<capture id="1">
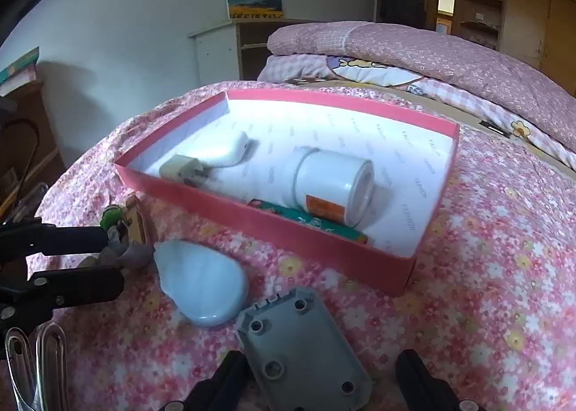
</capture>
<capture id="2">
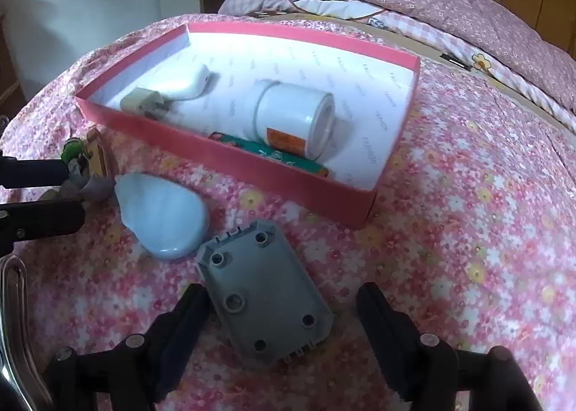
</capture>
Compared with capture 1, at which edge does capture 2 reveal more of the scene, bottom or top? Bottom
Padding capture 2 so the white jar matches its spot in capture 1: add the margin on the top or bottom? Top
